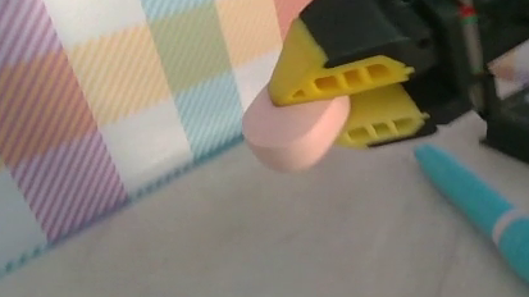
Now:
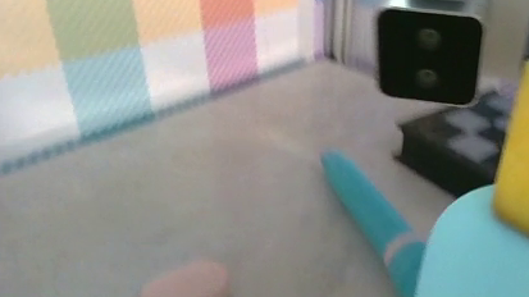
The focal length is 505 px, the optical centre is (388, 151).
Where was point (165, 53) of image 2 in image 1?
[254, 73]
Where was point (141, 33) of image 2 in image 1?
[232, 59]
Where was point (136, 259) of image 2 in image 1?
[268, 260]
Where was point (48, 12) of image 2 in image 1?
[156, 51]
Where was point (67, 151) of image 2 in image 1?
[184, 173]
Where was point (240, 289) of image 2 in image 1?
[364, 278]
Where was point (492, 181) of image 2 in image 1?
out of view
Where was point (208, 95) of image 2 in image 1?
hidden
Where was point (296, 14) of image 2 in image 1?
hidden
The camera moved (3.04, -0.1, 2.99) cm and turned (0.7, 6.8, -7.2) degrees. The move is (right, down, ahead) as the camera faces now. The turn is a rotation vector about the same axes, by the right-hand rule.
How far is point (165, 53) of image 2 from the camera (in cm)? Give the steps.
Same point in image 1: (254, 73)
Lens distortion: small
With the camera's turn undone = (254, 73) rotated by (-0.7, -6.8, 7.2) degrees = (199, 56)
Parallax in x = 199 − 165 = 34 px
Pixels from centre = 199 − 388 = -189 px
Depth = (focal length × move right − pixels from centre × move ahead) / parallax = (505 × 3.04 − (-189) × 2.99) / 34 = (1535.2 − (-565.11)) / 34 = 2100.31 / 34 = 61.8 cm
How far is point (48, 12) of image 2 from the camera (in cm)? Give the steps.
Same point in image 1: (156, 51)
Lens distortion: too large to triangulate
Estimated depth ≈ 48.9 cm
